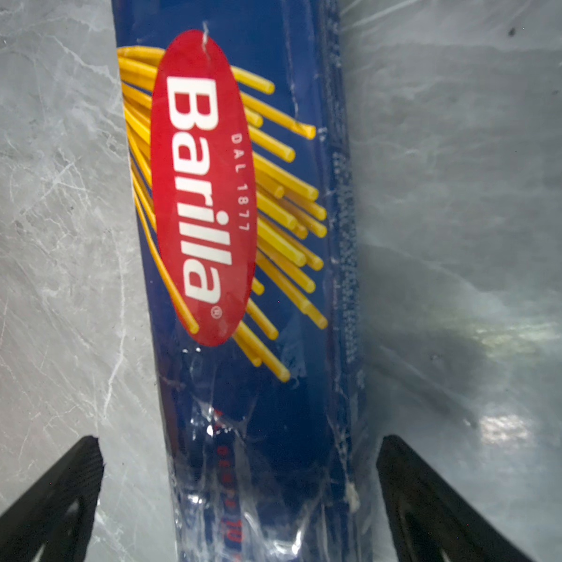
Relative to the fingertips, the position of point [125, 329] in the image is higher.
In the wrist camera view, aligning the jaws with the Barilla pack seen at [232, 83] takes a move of 0.002m to the left and 0.092m up.
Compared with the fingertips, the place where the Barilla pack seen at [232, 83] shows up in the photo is higher.
